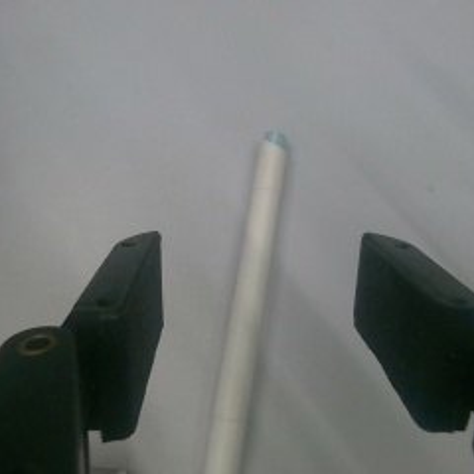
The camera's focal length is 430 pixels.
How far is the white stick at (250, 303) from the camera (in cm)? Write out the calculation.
Physical size ≈ 1.3 cm
Edges: (232, 301), (263, 306)
Size in the image = √((263 − 232)² + (306 − 301)²) = 31 px
Depth = focal length × physical size / size in the image = 430 × 1.3 / 31 = 18.0 cm
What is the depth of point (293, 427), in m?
0.161
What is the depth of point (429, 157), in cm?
18.8
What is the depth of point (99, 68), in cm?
22.3
